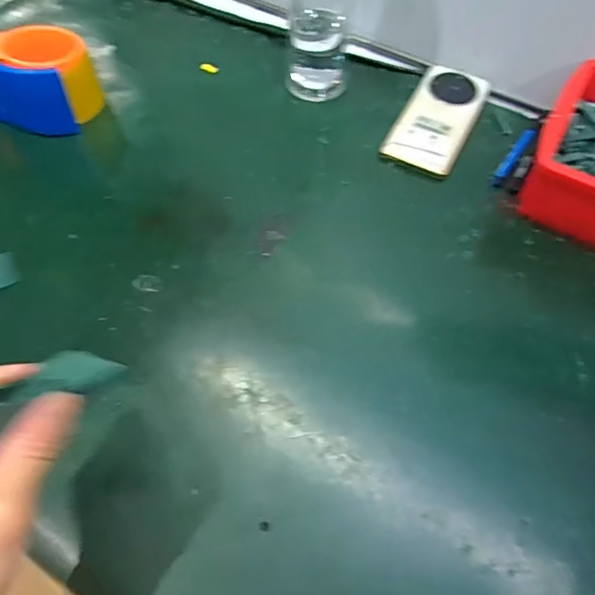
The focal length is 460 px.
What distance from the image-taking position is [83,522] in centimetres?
31.7

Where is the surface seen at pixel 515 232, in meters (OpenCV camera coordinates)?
(0.209, -0.063, 0.440)

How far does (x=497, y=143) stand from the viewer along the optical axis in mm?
506

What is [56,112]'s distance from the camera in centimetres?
47.9

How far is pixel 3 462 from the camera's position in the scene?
0.694 feet

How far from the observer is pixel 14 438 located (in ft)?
0.723

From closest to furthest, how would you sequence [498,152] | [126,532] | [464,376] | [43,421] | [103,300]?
[43,421]
[126,532]
[103,300]
[464,376]
[498,152]

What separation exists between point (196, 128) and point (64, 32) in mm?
162

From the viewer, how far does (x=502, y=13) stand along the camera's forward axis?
21.34 inches

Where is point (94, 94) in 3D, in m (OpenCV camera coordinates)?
(-0.231, -0.231, 0.519)

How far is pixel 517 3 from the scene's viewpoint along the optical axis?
0.526 metres

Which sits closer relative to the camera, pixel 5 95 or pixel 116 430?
pixel 116 430

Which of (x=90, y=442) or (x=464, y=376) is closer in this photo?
(x=90, y=442)

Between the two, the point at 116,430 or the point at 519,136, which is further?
the point at 519,136

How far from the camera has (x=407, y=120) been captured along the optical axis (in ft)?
1.669

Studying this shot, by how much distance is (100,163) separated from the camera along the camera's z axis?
1.631 feet

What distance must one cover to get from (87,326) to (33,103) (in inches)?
10.26

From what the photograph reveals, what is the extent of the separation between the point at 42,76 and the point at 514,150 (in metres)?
0.493

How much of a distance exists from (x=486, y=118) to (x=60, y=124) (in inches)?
18.46

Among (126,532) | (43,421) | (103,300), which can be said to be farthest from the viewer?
(103,300)

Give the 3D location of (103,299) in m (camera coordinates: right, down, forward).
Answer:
(-0.170, 0.002, 0.402)

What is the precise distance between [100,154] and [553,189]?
18.44 inches

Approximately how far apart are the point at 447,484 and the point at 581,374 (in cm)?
15.3
